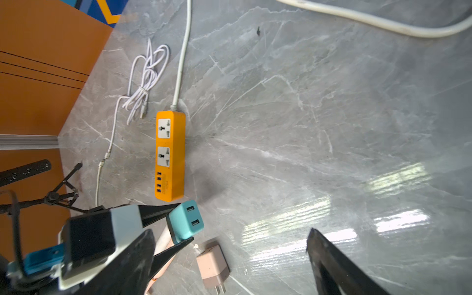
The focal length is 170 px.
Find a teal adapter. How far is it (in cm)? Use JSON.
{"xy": [184, 219], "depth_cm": 22.2}
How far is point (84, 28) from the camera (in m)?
0.474
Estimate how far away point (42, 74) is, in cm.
52.7
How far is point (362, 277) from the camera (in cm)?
6.2
